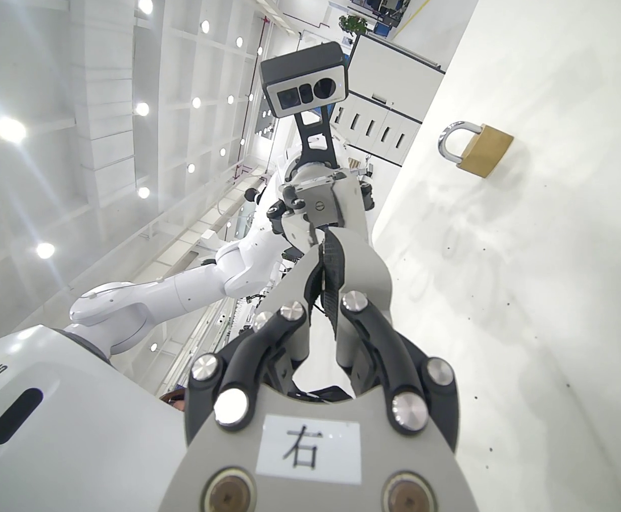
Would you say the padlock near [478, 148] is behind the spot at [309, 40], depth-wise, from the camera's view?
no
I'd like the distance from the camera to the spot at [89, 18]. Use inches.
90.9 in
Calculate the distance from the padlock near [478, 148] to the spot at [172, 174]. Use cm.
567.6 cm
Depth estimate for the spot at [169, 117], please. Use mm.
4134 mm
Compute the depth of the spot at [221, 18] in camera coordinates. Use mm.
4127 mm
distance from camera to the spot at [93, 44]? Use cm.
250.7 cm
